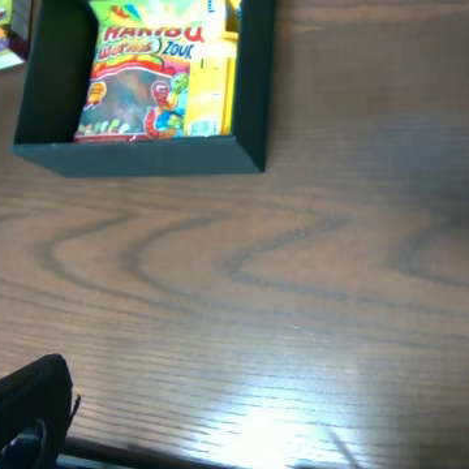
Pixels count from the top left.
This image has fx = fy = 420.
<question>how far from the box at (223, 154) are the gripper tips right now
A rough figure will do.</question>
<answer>26 cm</answer>
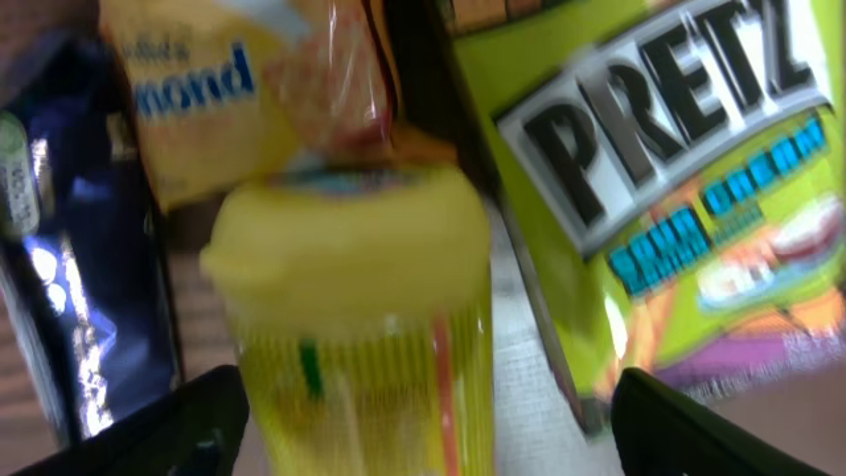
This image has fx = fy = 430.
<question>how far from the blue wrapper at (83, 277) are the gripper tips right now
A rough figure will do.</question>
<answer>8 cm</answer>
